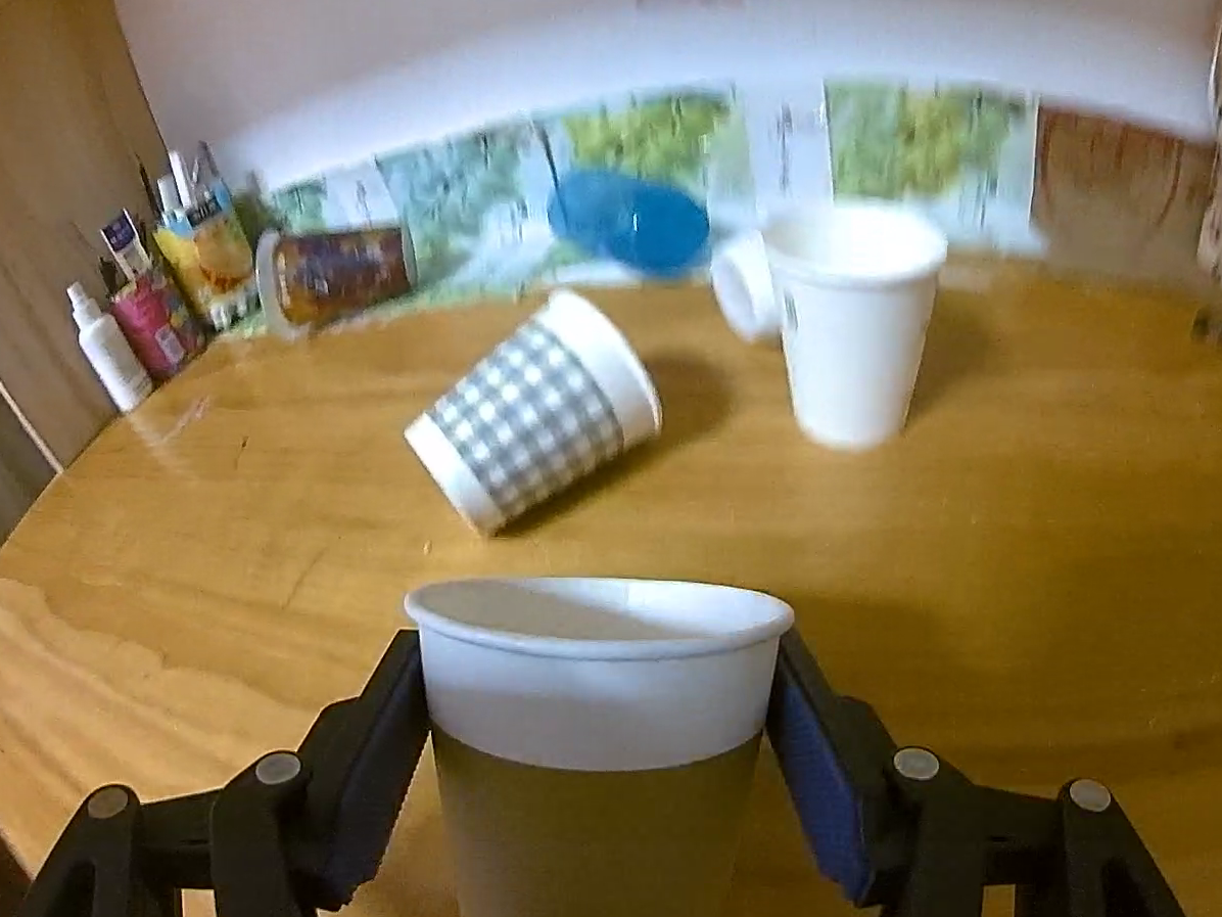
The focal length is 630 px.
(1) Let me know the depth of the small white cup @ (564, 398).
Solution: 22.8 cm
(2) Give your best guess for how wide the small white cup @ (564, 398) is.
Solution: 5.9 cm
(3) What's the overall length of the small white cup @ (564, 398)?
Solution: 8.6 cm
